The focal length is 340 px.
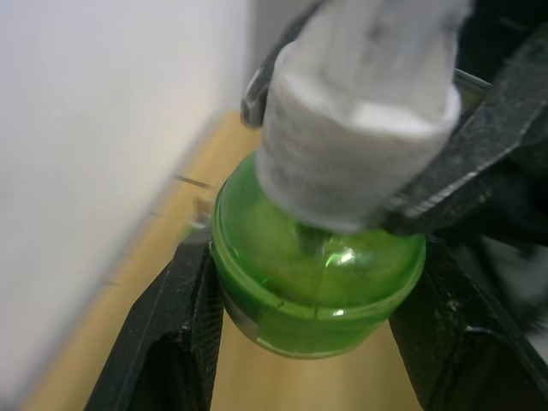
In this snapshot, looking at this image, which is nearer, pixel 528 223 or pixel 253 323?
pixel 253 323

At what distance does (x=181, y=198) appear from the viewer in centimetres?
40.0

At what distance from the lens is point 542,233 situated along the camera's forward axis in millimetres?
783

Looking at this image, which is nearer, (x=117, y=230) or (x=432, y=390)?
(x=432, y=390)

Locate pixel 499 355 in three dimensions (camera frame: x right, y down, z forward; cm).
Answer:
(3.7, 2.5, 5.5)

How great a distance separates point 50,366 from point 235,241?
275 mm

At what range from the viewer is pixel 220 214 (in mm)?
64

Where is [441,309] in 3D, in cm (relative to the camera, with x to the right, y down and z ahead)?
(3.0, 1.9, 6.0)

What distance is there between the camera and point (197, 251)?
71 mm

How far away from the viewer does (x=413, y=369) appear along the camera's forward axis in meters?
0.070

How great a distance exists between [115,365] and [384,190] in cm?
5.1

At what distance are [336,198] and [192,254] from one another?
0.034 m

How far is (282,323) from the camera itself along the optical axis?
0.062 m

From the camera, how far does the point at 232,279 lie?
0.063m

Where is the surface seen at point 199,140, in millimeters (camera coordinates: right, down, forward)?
(-110, -92, 492)

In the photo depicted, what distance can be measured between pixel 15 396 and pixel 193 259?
0.265 m

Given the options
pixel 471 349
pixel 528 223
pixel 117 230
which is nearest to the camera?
pixel 471 349

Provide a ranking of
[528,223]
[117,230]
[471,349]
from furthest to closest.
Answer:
1. [528,223]
2. [117,230]
3. [471,349]

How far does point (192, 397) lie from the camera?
62 mm

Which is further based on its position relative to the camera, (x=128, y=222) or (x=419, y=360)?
(x=128, y=222)

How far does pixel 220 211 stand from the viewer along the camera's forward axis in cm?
6.4

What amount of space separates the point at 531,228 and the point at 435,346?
91.8cm

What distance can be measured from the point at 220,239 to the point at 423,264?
1.56 inches
